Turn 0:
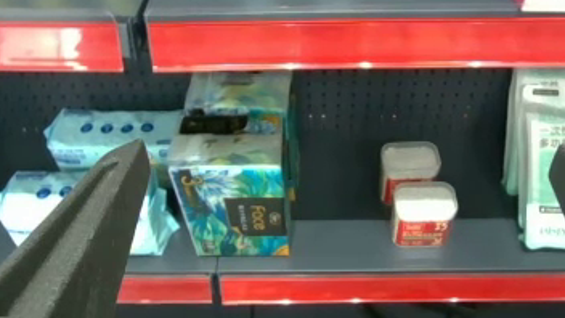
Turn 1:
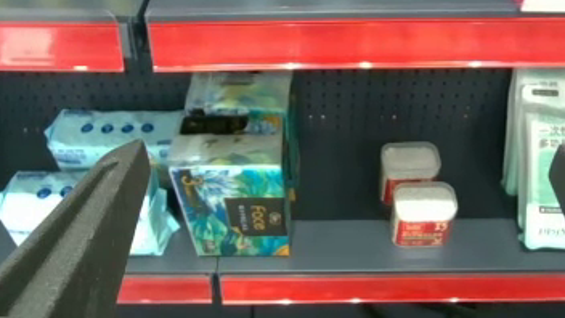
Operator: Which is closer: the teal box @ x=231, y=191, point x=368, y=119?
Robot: The teal box @ x=231, y=191 is closer to the camera.
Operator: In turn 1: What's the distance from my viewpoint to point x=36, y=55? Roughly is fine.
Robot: It's about 45 cm away.
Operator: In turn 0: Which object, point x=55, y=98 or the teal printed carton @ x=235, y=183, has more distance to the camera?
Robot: Probably point x=55, y=98.
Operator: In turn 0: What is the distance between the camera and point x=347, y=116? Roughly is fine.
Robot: That's 83 cm.
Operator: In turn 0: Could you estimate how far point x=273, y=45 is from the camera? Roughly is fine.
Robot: 44 cm or so.
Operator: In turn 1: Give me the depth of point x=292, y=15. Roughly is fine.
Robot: About 43 cm from the camera.
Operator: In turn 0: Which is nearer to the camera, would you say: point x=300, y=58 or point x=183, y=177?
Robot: Point x=300, y=58, it seems.
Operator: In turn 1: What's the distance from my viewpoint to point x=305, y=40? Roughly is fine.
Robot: Somewhere near 43 cm.
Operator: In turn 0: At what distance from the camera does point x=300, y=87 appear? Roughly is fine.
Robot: The camera is 80 cm from point x=300, y=87.
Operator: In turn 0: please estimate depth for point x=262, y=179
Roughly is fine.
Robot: Roughly 61 cm from the viewpoint.
